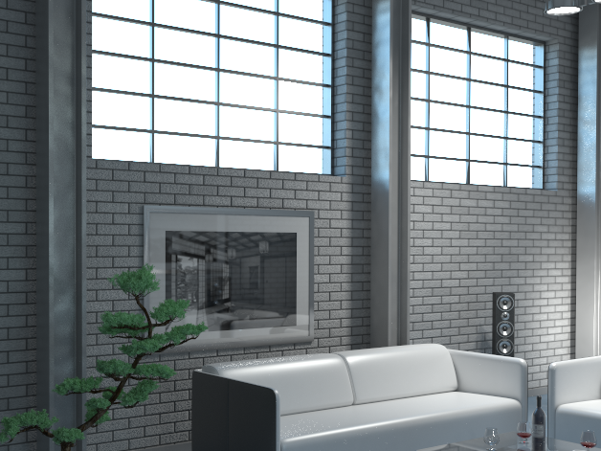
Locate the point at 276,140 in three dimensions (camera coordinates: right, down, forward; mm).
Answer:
(-193, -661, 6636)

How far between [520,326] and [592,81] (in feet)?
8.18

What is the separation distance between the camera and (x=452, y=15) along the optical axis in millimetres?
7745

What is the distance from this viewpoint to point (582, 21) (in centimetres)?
865

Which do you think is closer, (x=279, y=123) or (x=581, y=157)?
(x=279, y=123)

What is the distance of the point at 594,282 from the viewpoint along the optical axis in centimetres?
846

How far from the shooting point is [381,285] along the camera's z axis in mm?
6754

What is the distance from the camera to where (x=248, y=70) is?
6491 mm

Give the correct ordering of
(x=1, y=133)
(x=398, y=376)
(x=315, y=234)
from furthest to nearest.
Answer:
(x=315, y=234) > (x=398, y=376) > (x=1, y=133)

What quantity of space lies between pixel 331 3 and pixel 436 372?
9.99 feet

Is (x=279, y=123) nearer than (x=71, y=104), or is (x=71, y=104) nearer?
(x=71, y=104)

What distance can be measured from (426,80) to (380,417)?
11.6 ft

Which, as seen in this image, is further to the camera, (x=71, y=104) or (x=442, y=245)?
(x=442, y=245)

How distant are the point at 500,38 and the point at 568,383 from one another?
3786 mm

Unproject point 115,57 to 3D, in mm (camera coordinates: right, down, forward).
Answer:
(-1267, -1144, 5789)

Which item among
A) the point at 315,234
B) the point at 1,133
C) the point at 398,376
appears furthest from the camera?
the point at 315,234

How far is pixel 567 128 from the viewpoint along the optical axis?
8715mm

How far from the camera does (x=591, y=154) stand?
8.52 meters

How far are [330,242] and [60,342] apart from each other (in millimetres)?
2440

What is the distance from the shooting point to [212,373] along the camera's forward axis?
17.1 ft

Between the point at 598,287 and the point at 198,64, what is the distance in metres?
4.79

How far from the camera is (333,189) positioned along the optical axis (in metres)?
6.75

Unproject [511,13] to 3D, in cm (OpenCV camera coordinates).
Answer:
(197, -197, 817)
